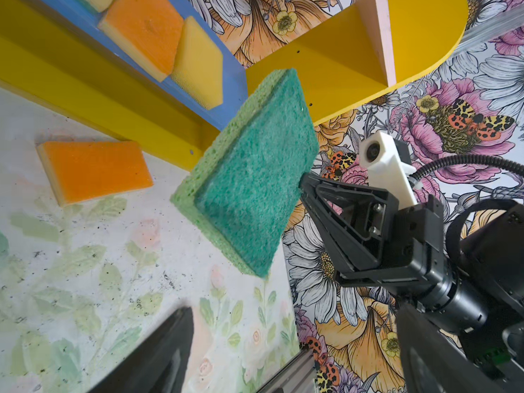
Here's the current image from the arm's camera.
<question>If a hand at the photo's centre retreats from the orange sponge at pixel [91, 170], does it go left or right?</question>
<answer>right</answer>
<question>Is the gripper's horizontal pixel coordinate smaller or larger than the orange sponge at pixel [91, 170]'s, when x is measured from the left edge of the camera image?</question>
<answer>larger</answer>
